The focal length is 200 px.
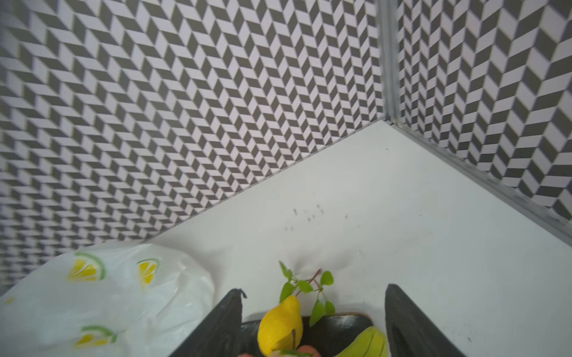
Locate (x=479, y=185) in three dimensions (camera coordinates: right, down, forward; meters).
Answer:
(0.291, 0.009, 0.321)

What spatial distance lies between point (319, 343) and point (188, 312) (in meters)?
0.235

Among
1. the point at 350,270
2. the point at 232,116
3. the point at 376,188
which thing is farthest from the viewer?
the point at 232,116

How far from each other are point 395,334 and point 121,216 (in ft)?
2.233

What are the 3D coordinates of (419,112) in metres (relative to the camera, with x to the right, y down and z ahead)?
(0.283, -0.146, 0.469)

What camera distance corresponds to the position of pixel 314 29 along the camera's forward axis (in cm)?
43.6

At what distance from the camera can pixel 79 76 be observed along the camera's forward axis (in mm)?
368

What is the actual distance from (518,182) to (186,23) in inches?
24.92

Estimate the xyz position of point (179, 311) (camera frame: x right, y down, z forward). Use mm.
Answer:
(-201, 211, 341)

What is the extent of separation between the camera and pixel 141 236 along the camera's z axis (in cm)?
58.0

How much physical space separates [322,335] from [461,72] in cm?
43.7

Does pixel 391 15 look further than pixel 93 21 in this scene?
Yes

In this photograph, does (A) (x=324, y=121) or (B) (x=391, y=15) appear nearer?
(B) (x=391, y=15)

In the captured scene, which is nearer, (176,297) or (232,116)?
(176,297)

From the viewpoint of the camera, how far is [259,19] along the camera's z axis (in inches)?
15.78

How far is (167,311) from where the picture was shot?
342 mm

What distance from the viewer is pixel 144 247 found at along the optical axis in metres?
0.345

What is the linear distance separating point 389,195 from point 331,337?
23.3 cm

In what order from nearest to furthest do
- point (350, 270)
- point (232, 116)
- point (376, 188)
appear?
point (350, 270) < point (376, 188) < point (232, 116)

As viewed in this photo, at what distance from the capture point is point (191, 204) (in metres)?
0.572

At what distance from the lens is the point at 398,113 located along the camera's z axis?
0.533m

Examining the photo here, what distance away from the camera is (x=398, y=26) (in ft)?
1.376

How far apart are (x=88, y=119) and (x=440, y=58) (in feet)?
2.259
